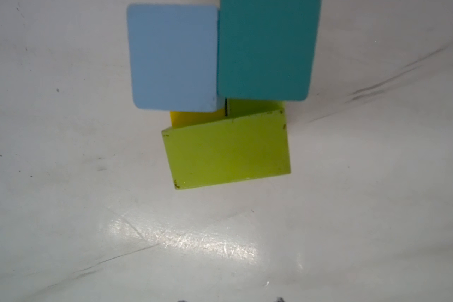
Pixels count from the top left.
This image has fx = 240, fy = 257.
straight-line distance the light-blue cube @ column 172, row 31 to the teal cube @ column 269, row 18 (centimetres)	3.0
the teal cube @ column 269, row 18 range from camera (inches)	2.8
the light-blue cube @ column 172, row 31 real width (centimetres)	2.9
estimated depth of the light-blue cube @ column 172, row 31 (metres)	0.075
